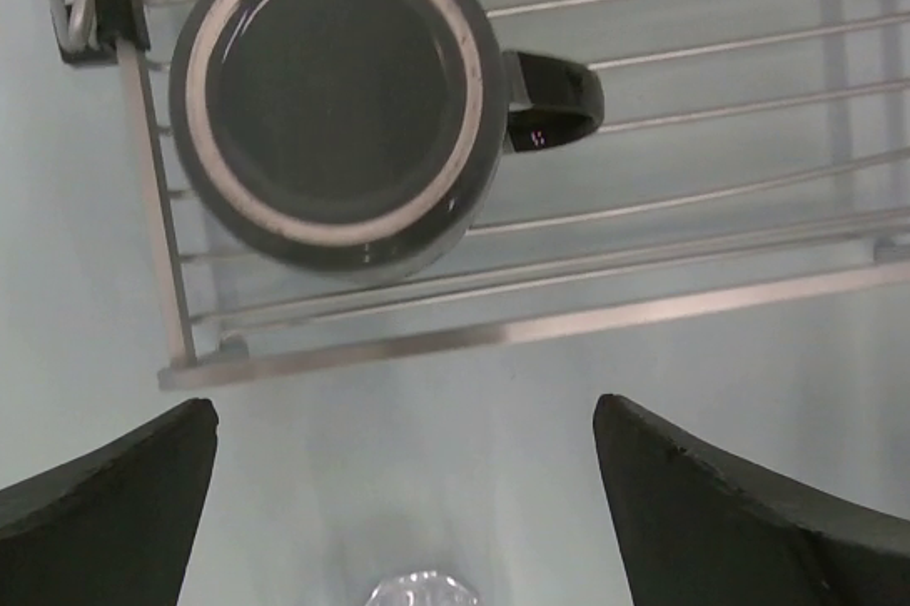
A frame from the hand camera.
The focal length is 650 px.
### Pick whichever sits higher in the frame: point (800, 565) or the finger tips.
the finger tips

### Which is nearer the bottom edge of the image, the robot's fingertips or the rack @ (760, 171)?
the robot's fingertips

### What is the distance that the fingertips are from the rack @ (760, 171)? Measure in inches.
approximately 8.8 in

